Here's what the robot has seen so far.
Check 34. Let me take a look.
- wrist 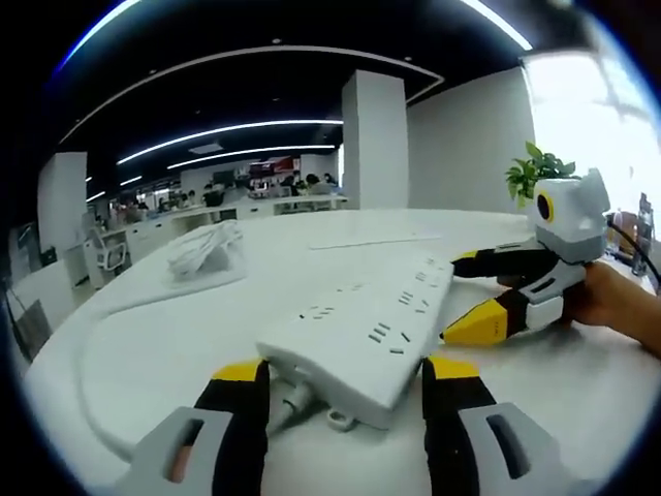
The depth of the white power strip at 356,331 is 104 millimeters.
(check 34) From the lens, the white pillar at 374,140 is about 2501 millimeters away.
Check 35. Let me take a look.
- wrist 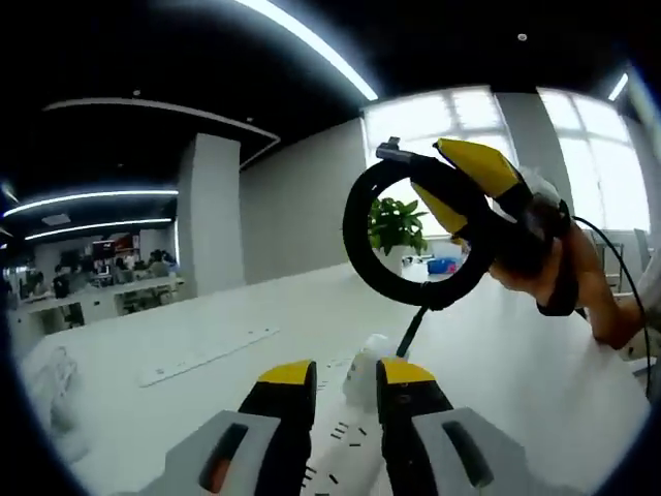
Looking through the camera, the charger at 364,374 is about 143 millimeters away.
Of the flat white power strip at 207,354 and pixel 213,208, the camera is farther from pixel 213,208.
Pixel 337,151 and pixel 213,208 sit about 1724 millimeters from each other.
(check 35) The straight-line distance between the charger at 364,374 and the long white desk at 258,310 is 476 millimeters.
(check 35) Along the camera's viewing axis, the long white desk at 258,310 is 551 millimeters out.
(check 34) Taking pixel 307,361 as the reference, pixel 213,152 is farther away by 4034 millimeters.
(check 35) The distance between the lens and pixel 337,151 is 2559 millimeters.
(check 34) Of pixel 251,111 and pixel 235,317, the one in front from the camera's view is pixel 235,317.
